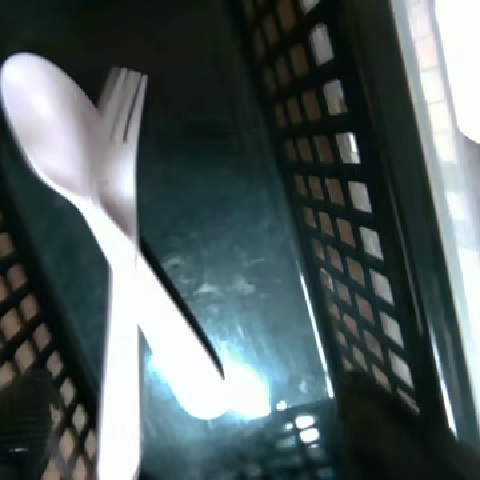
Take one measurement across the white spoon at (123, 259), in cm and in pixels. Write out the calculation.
Physical size ~ 16.3 cm
Opposite edges: (20, 53), (203, 418)
Apparent size = sqrt((203 - 20)**2 + (418 - 53)**2) = 408 px
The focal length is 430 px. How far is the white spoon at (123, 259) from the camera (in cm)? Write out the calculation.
Depth = focal length * physical size / apparent size = 430 * 16.3 / 408 = 17.2 cm
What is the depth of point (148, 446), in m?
0.19
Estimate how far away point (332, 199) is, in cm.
12.4
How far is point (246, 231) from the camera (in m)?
0.17
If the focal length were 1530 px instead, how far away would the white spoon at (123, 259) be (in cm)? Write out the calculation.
Depth = focal length * physical size / apparent size = 1530 * 16.3 / 408 = 61.1 cm
